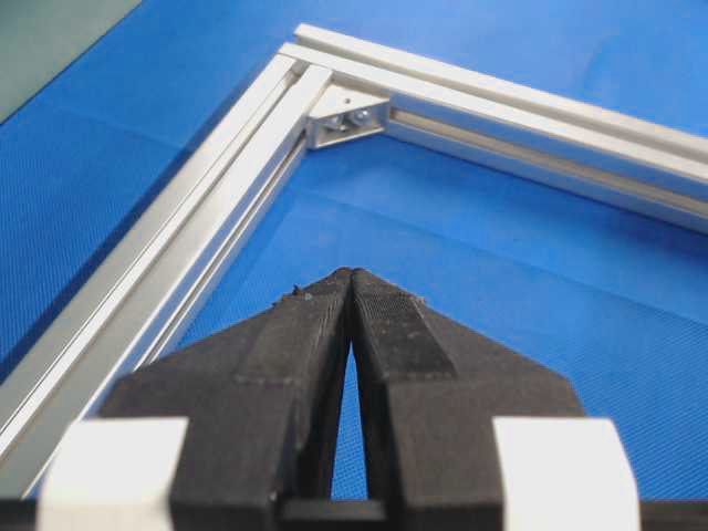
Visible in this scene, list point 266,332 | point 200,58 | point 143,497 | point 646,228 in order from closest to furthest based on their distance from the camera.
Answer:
point 143,497 < point 266,332 < point 646,228 < point 200,58

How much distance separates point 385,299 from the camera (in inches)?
4.83

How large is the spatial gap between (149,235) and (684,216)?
213 millimetres

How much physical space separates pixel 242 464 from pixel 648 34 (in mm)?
405

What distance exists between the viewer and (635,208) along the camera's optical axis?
296mm

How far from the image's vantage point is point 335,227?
0.285m

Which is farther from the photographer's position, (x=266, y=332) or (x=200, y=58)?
(x=200, y=58)

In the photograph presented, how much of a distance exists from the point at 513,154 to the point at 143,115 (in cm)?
16.7

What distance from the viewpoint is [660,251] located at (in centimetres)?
28.6

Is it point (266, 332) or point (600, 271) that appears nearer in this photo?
point (266, 332)

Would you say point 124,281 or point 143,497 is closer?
point 143,497

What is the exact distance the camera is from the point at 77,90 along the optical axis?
332mm

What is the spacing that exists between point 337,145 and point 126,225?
99 mm

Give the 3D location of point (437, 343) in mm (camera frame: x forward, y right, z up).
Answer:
(95, 13, -11)

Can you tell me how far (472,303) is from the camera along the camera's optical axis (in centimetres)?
26.5

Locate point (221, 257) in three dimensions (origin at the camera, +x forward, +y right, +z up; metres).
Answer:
(0.262, -0.044, 0.001)

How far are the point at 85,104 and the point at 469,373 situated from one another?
29.1 cm

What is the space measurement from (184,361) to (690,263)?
0.254m

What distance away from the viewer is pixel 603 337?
0.258 metres

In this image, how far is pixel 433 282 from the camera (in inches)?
10.63

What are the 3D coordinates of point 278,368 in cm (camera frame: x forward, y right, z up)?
(8.4, -0.8, -1.3)

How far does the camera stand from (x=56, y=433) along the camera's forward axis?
0.649 ft

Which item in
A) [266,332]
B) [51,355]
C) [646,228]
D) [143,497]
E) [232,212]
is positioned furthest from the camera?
[646,228]
